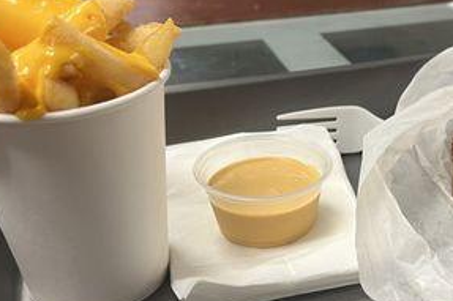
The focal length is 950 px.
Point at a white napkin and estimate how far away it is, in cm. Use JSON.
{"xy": [243, 265], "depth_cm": 40.2}
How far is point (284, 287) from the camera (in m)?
0.39
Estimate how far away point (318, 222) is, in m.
0.43
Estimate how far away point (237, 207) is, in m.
0.41
